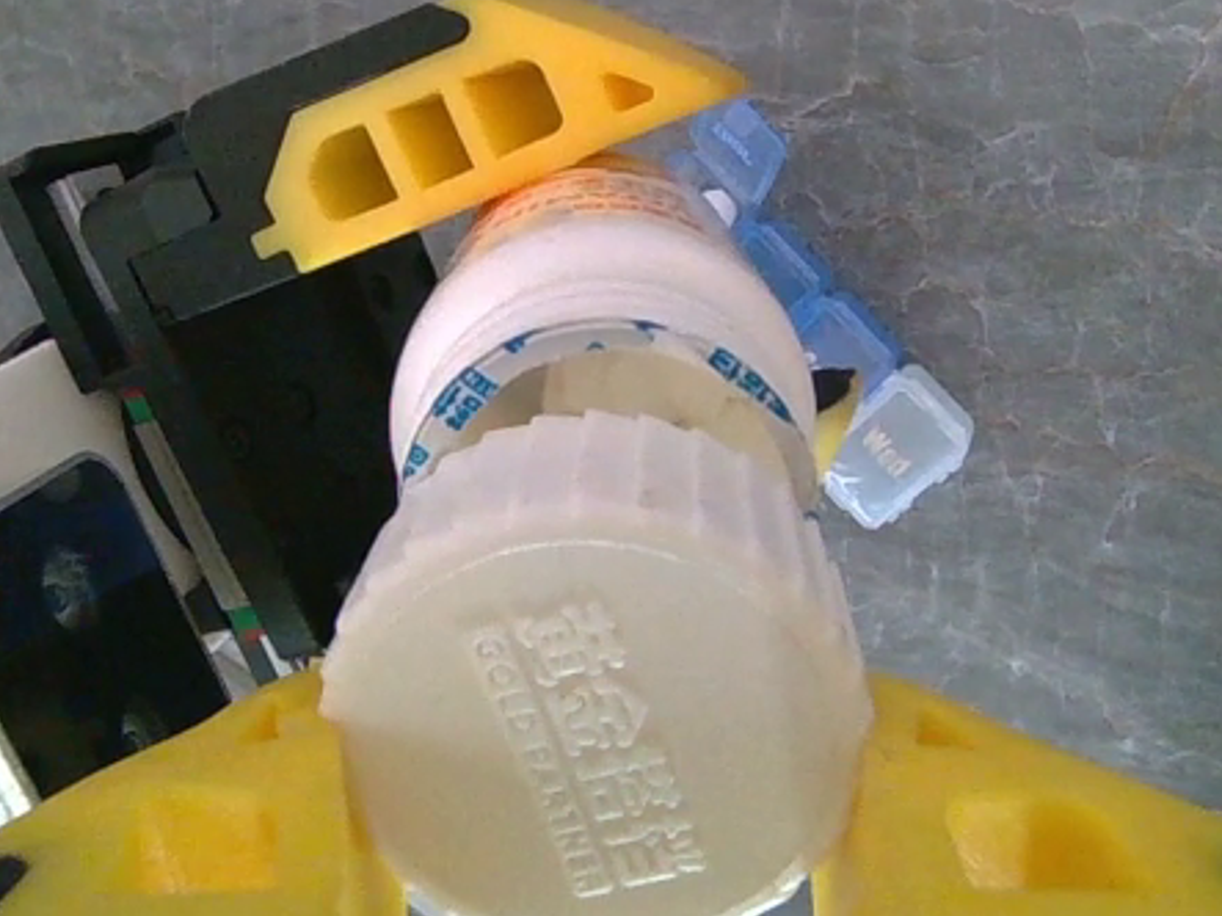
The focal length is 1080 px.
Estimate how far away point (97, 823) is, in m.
0.07
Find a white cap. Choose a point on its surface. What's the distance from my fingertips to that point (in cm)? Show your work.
Where the fingertips would meet: at (625, 738), depth ≈ 9.3 cm
White cap: at (599, 707), depth ≈ 7.8 cm
Ahead = object depth - fingertip depth = 7.8 - 9.3 = -1.5 cm
Right of the fingertips ≈ -0.2 cm
Down from the fingertips ≈ -0.8 cm
Total distance = sqrt(ahead^2 + right^2 + down^2) = sqrt((-1.5)^2 + (-0.2)^2 + (-0.8)^2) = 1.7 cm
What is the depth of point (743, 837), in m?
0.08
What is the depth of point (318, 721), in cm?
8.1
